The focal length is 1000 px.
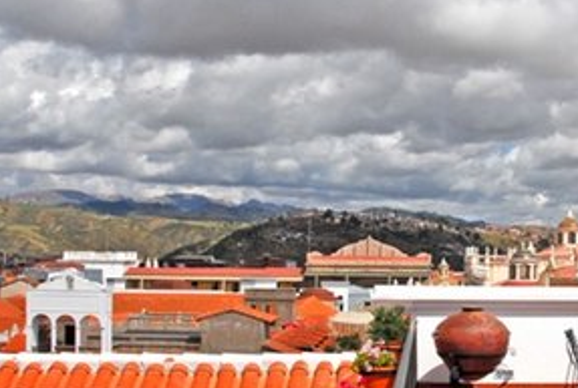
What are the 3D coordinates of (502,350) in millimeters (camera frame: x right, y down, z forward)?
(2107, 1559, 9664)

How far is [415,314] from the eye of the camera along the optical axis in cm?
1054

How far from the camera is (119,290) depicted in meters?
74.9

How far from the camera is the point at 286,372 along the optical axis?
892cm

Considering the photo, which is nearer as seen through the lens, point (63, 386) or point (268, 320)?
point (63, 386)

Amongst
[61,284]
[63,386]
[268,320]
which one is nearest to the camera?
[63,386]

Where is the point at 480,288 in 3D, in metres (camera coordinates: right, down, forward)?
(2.07, 1.03, 10.61)

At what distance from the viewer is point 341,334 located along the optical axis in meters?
45.6

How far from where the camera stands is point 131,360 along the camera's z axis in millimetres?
9332

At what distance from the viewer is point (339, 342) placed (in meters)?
38.2

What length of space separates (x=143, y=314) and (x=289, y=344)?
1792cm

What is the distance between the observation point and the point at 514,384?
10462 millimetres

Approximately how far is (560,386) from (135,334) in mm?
45037

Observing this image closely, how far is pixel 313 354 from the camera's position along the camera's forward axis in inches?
365

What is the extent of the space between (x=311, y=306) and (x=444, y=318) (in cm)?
5614

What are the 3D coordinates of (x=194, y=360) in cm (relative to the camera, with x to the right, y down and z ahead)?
(-85, 153, 925)

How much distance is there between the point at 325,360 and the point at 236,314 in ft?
158

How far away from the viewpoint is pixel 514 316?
34.7 ft

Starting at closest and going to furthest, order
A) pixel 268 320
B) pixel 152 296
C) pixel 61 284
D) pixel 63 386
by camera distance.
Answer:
pixel 63 386 < pixel 61 284 < pixel 268 320 < pixel 152 296

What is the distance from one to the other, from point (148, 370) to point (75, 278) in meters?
42.7

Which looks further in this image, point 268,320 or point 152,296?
point 152,296

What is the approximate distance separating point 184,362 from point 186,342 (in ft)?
150

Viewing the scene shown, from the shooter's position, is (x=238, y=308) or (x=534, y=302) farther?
(x=238, y=308)
